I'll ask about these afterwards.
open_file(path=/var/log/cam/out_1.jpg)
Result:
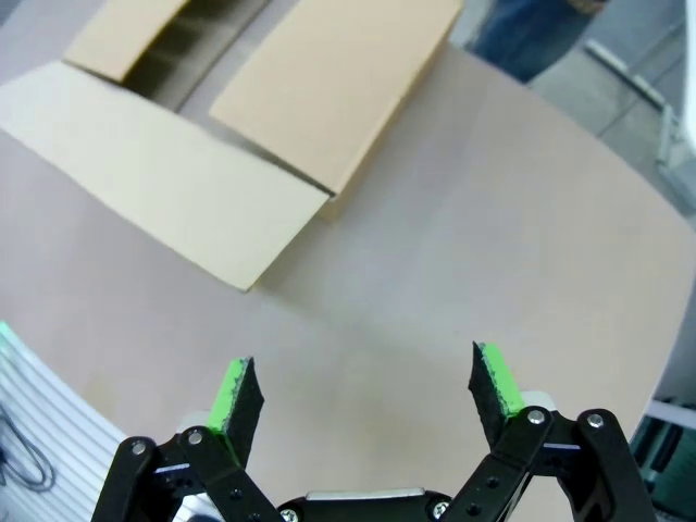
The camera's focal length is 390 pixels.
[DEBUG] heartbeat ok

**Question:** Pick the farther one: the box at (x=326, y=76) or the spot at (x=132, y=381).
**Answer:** The spot at (x=132, y=381), I'd say.

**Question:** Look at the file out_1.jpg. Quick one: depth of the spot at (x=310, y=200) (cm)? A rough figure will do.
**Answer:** Maybe 29cm.

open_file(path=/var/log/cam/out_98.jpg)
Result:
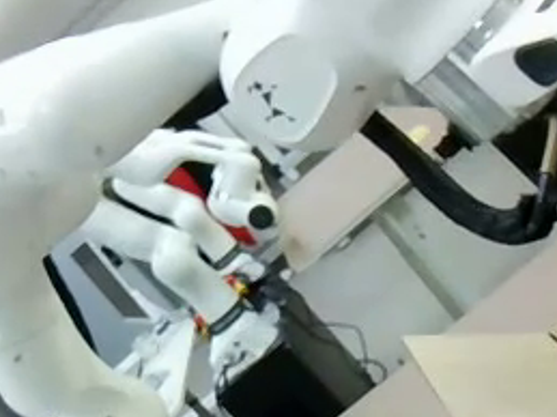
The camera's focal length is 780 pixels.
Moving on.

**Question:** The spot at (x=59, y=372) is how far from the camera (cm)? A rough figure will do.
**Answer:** 77cm or so.

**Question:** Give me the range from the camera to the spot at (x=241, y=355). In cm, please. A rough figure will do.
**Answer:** Around 193cm.

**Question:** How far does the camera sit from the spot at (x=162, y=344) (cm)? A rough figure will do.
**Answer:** Depth: 234cm.

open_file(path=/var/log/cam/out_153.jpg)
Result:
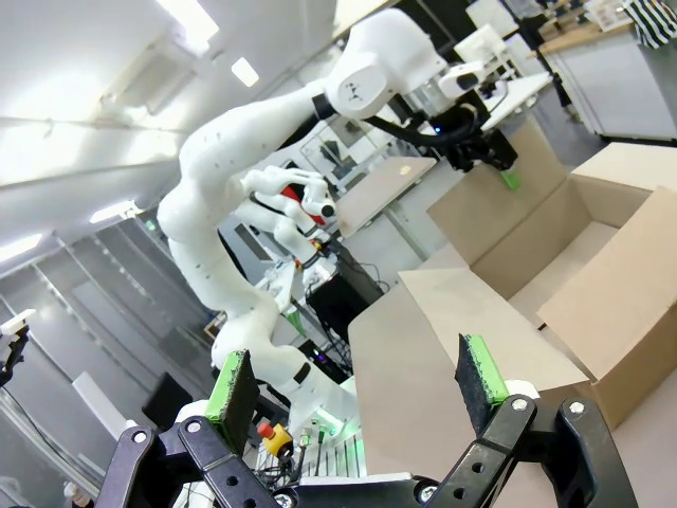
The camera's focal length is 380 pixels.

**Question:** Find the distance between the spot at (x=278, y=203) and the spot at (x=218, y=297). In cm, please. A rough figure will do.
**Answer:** Roughly 135cm in a straight line.

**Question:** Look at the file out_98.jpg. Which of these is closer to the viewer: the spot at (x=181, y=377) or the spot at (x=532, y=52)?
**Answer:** The spot at (x=532, y=52).

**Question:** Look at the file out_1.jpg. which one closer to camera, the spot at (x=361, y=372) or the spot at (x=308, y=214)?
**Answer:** The spot at (x=308, y=214).

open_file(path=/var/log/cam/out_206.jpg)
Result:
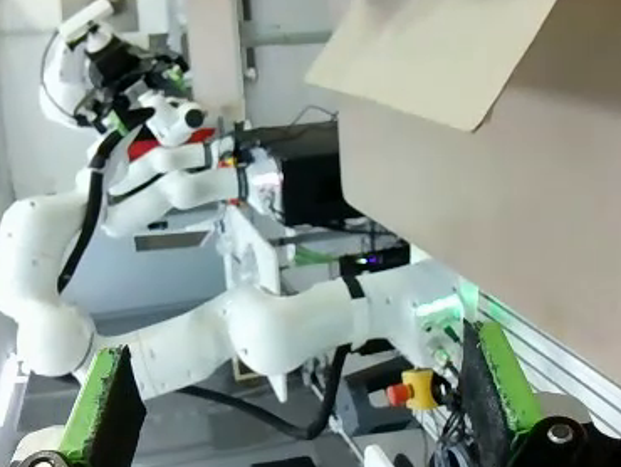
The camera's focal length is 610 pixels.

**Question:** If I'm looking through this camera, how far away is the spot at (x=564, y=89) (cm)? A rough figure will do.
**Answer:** Somewhere near 51cm.

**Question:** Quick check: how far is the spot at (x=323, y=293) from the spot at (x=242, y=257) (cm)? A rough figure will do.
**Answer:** Around 152cm.

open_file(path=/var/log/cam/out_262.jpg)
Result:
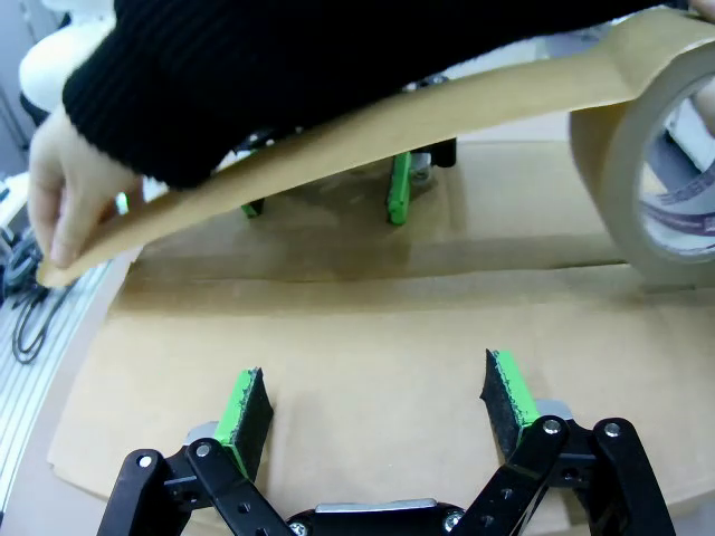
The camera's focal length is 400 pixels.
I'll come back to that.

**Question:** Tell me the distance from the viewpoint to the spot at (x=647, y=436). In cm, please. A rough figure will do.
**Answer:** Its depth is about 11cm.

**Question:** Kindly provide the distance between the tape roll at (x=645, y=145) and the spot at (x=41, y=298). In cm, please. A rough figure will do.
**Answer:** The distance is about 85cm.

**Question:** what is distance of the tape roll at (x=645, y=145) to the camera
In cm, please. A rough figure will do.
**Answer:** Roughly 11cm.

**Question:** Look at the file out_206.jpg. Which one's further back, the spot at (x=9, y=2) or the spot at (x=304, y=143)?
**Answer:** Farther: the spot at (x=9, y=2)

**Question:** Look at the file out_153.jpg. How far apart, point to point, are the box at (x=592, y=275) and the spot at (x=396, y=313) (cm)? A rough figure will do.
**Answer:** I'd say 57cm.

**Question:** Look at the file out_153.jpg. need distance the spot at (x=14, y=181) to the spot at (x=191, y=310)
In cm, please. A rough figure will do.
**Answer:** About 287cm apart.

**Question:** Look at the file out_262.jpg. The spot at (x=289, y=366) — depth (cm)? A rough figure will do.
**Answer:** Roughly 17cm from the viewpoint.

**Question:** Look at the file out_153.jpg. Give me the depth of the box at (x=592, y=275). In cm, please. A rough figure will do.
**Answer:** 36cm or so.

